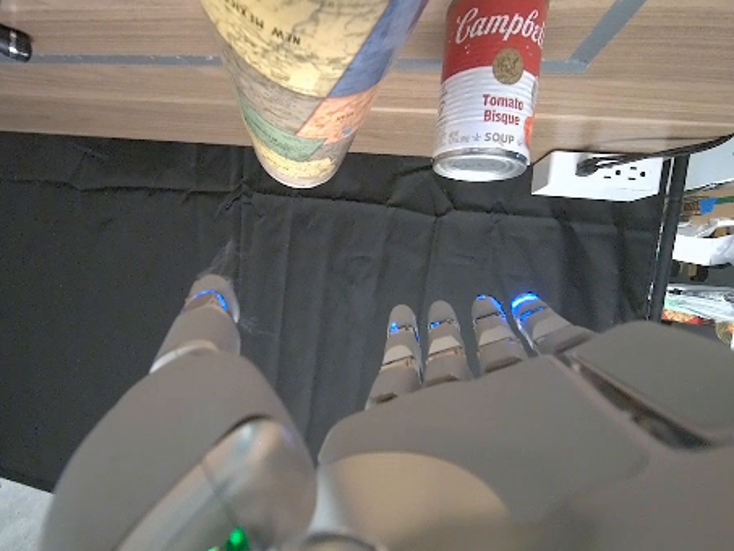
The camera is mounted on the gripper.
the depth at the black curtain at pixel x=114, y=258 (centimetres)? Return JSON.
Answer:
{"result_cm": 79.8}
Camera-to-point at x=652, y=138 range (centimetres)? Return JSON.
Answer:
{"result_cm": 45.7}
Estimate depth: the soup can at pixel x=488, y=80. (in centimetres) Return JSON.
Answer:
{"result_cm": 23.9}
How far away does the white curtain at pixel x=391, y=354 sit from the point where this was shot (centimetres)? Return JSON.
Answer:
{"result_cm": null}
